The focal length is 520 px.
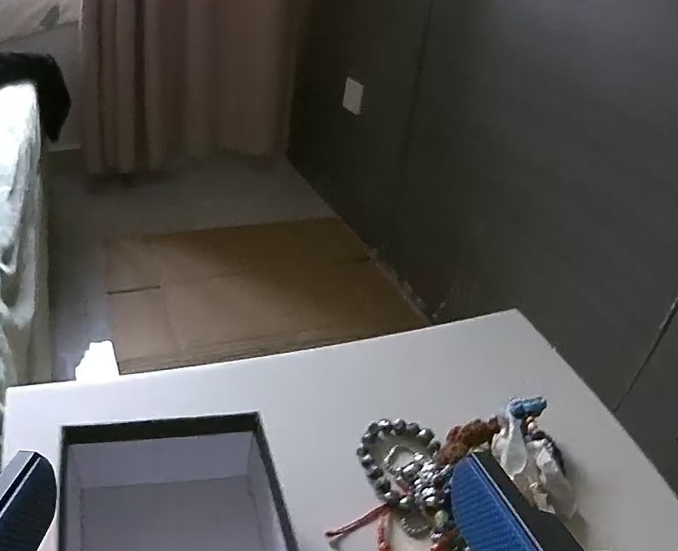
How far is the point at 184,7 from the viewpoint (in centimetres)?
135.5

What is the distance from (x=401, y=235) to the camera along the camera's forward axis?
1.277 m

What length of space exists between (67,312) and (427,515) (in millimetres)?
979

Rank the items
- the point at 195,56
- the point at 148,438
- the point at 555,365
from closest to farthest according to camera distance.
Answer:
1. the point at 148,438
2. the point at 555,365
3. the point at 195,56

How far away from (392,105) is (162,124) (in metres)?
0.729

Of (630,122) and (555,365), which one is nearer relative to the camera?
(555,365)

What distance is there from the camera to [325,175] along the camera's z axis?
5.244 ft

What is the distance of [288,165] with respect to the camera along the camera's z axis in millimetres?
1843

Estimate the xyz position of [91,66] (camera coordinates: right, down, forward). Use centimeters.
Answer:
(-67.8, -61.1, 128.6)

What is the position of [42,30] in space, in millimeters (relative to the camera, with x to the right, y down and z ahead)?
(-847, -760, 1260)

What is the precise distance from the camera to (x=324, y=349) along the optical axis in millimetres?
398

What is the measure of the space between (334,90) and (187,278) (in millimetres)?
706

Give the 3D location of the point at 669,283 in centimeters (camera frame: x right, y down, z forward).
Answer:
(48.1, 0.3, 64.6)

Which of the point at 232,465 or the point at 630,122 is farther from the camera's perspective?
the point at 630,122

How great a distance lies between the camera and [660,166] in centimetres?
63.9

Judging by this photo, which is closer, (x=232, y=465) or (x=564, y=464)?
(x=232, y=465)

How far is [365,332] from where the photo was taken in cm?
113.5

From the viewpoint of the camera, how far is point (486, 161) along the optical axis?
3.198 ft

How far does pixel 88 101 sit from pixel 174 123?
0.958 ft

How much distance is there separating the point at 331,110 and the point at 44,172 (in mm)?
830

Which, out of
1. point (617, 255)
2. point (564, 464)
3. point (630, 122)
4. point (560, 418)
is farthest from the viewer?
point (617, 255)

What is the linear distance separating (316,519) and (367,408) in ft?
0.316

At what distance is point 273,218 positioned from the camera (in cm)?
148.7
